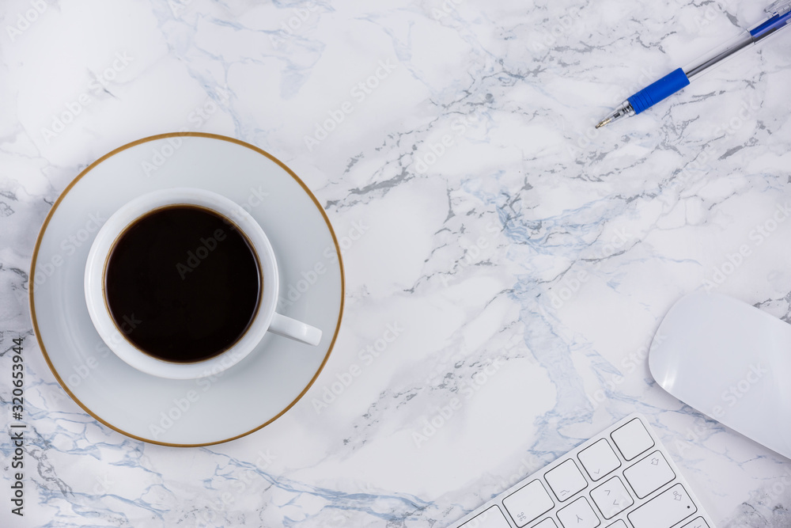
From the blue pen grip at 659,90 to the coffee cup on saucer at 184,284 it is 0.246 metres.
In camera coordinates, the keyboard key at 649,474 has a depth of 0.343 metres.
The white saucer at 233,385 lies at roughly 0.313 metres from the camera.
